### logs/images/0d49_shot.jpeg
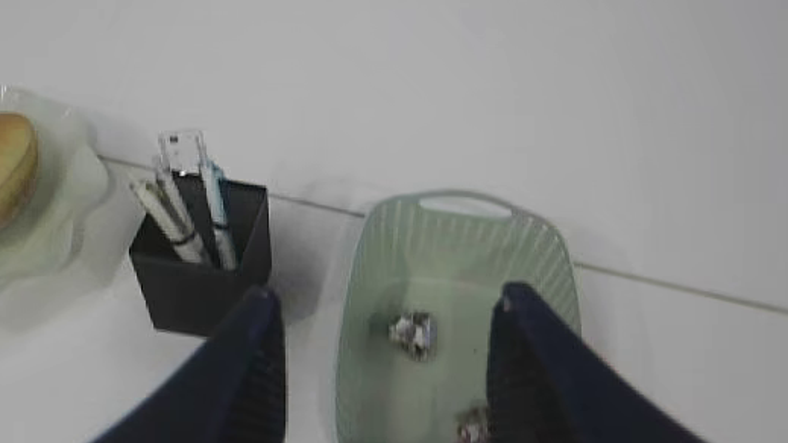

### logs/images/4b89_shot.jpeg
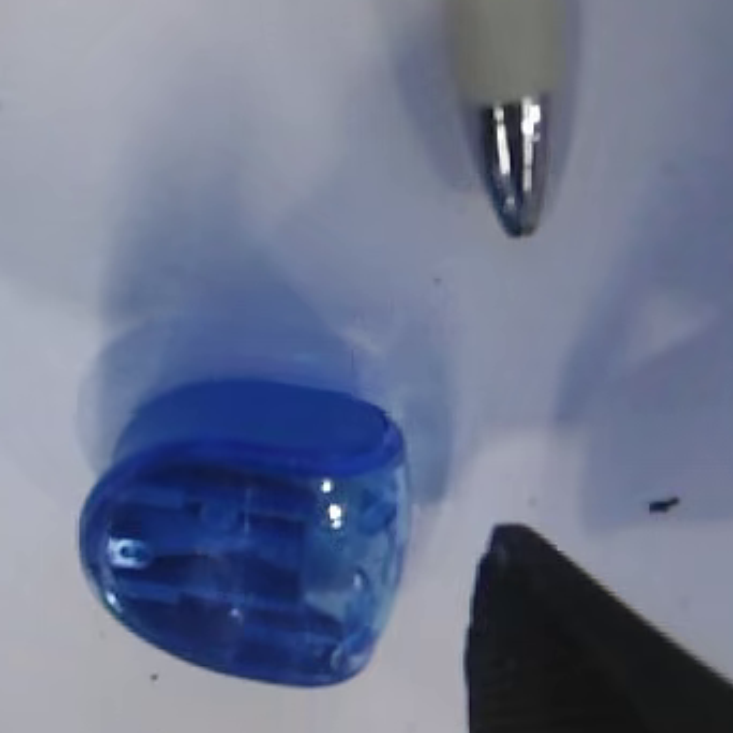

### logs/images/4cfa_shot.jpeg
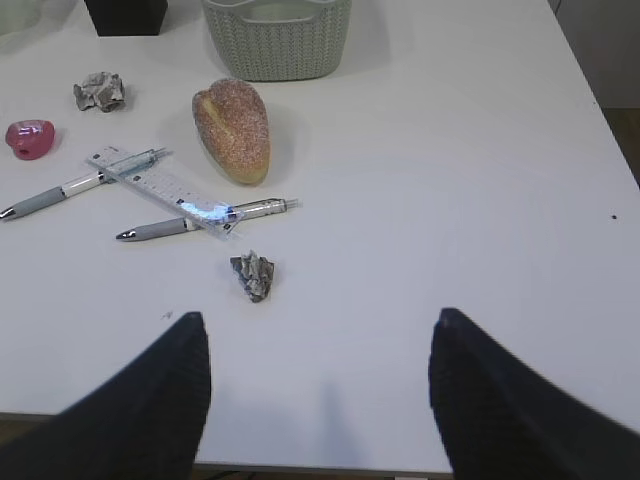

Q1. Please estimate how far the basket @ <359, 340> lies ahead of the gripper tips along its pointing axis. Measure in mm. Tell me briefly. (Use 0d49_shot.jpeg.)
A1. 337 millimetres in the pointing direction.

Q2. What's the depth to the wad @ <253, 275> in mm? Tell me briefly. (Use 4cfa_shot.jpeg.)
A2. The camera is 359 millimetres from the wad @ <253, 275>.

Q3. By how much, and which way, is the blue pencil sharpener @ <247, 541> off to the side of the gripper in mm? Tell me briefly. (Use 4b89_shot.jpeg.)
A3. 5 millimetres to the right to line up with the blue pencil sharpener @ <247, 541>.

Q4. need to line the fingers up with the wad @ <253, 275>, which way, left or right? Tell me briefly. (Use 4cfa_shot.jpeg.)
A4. The answer is left.

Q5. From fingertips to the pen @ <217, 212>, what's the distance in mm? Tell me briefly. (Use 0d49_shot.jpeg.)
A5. About 385 millimetres.

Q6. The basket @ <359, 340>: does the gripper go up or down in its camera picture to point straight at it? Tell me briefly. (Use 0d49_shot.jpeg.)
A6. That's a move down.

